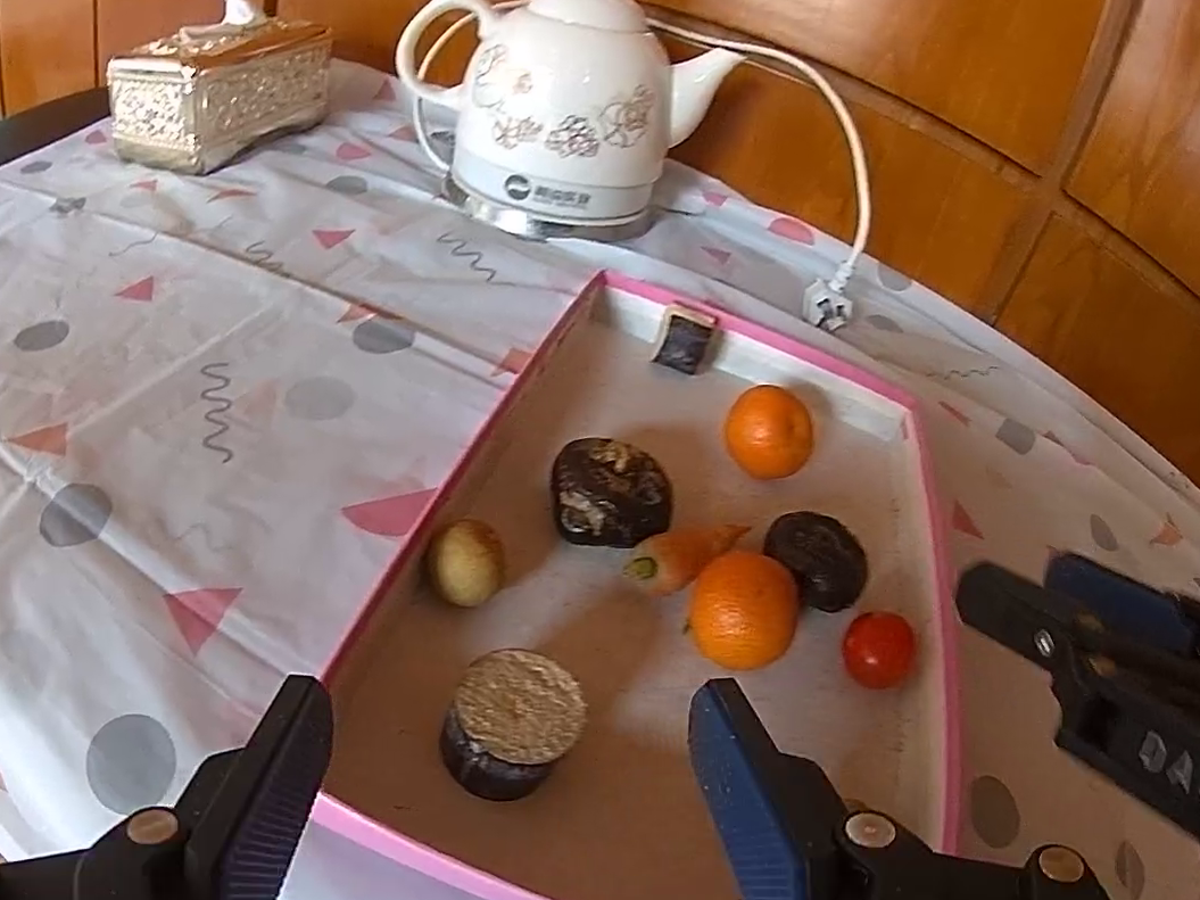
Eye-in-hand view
Input: To reach the tomato located at (x=877, y=643) from the image centre, should the gripper move towards or away from the image's right edge?
a. towards
b. away from
Output: a
Input: Suppose we store range-from-camera for the small carrot located at (x=669, y=561) and the white floral kettle located at (x=568, y=104). Which gets the minimum of the two ranges, the white floral kettle located at (x=568, y=104) or the small carrot located at (x=669, y=561)?
a. the small carrot
b. the white floral kettle
Output: a
Input: If a strip of tape covers one side edge of the picture far enough to hide the tomato located at (x=877, y=643) but not the white floral kettle located at (x=568, y=104), which edge is it on: left or right?
a. left
b. right
Output: b
Input: In a coordinate system for this image where y increases upward, would the tomato located at (x=877, y=643) get a higher y value than the white floral kettle located at (x=568, y=104)?
a. yes
b. no
Output: b
Input: In a top-to-bottom list of what's in the photo, would the tomato located at (x=877, y=643) be placed ahead of the white floral kettle located at (x=568, y=104)?
a. yes
b. no
Output: b
